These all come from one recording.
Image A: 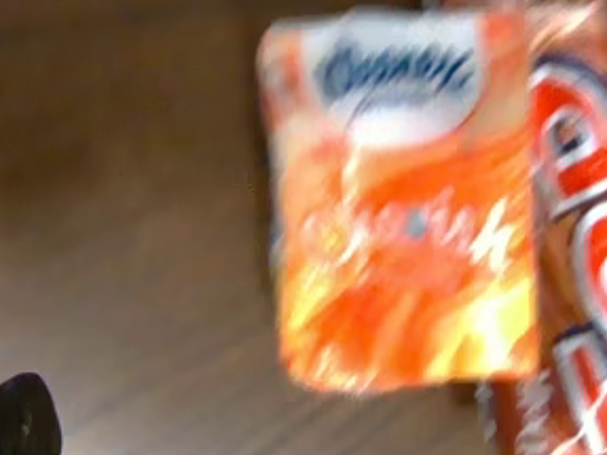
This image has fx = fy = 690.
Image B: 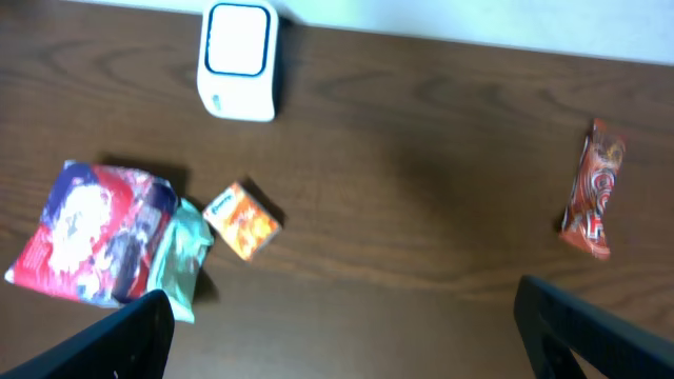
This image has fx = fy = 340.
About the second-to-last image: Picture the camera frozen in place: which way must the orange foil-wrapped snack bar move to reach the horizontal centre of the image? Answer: left
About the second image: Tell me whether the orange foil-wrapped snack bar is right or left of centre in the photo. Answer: right
